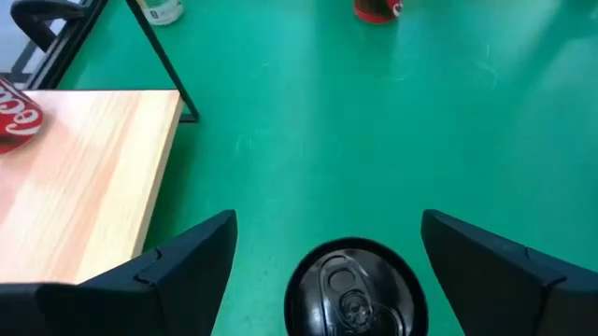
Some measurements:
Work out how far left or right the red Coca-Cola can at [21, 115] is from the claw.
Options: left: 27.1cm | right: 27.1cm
left: 27.1cm
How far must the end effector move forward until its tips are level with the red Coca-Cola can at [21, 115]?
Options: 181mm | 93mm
181mm
